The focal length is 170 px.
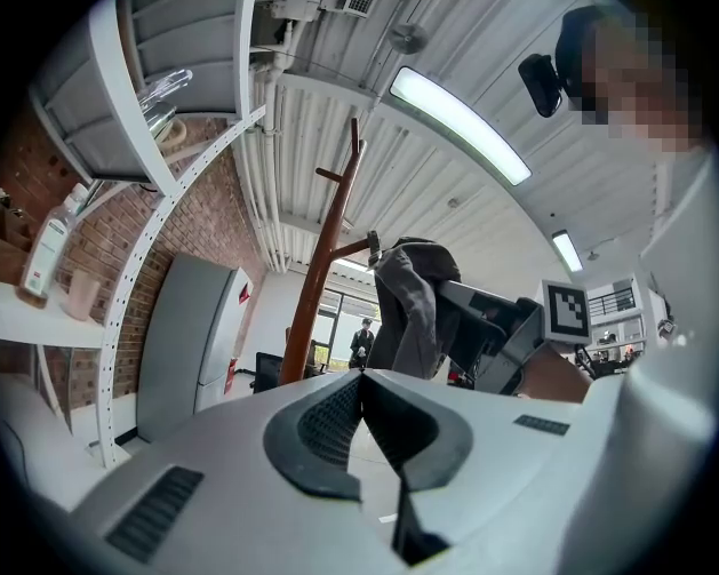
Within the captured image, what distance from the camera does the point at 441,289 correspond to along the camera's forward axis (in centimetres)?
21.2

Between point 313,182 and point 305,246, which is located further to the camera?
point 305,246

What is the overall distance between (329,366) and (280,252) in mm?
2952

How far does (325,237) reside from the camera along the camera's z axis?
0.286 m

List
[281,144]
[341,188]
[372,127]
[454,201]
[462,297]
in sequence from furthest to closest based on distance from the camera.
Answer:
[454,201] > [281,144] > [372,127] > [341,188] > [462,297]

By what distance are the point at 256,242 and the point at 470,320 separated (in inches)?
129.77

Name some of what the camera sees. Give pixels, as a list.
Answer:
- gray jacket [408, 302]

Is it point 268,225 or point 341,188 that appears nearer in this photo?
point 341,188

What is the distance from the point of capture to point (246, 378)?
9.413 feet

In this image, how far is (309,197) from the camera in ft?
7.156

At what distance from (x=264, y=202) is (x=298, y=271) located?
2.428 metres

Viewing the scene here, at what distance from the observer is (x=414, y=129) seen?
100.0 centimetres

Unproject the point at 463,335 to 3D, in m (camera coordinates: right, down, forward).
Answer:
(0.137, 0.064, 0.204)

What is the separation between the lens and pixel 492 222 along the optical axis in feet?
6.141

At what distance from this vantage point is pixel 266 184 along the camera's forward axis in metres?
1.638

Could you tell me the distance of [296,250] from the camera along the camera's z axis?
3.648 m

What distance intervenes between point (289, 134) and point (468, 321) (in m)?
2.153

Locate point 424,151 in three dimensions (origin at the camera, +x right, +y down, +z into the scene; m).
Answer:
(0.621, -1.294, 1.333)
